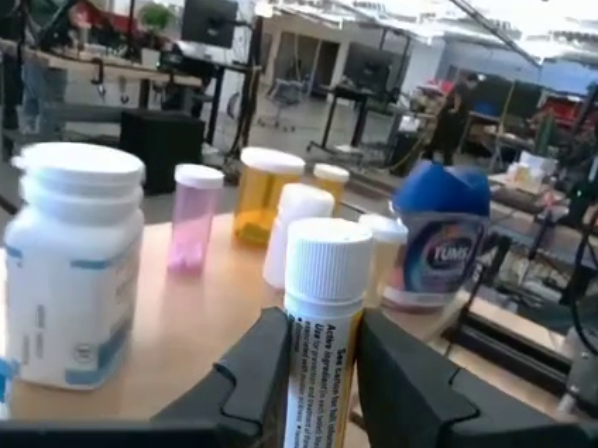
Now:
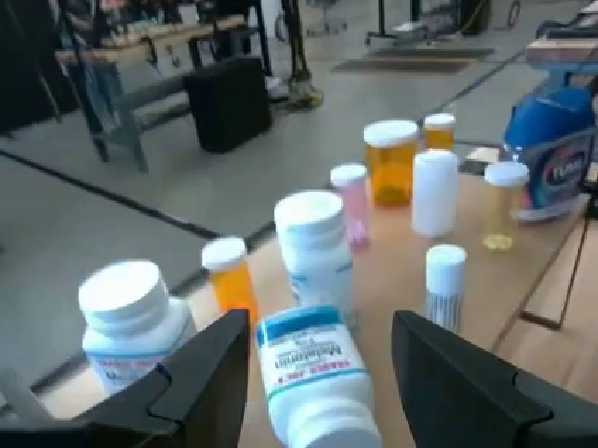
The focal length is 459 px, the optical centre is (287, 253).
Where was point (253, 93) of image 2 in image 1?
[185, 151]
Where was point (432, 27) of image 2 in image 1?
[366, 157]
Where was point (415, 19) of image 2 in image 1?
[354, 144]
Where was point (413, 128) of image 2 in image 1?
[299, 163]
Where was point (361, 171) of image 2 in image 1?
[218, 176]
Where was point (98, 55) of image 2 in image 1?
[40, 55]
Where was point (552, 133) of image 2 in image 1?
[443, 204]
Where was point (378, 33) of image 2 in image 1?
[320, 145]
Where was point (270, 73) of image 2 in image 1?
[210, 141]
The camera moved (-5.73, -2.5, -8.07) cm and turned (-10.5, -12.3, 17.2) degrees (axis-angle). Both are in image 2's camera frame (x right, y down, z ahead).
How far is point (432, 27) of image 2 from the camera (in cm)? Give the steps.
In image 1: (366, 157)
Lens distortion: small
With the camera's turn undone = (366, 157) rotated by (10.5, 12.3, -17.2) degrees = (430, 19)
Parallax in y = 19 − 27 = -8 px, too small to triangulate
Depth by eye ≈ 493.8 cm
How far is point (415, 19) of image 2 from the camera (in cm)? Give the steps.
In image 1: (354, 144)
Lens distortion: small
With the camera's turn undone = (354, 144) rotated by (10.5, 12.3, -17.2) degrees = (413, 10)
Parallax in y = 10 − 19 = -9 px, too small to triangulate
Depth by eye ≈ 508.8 cm
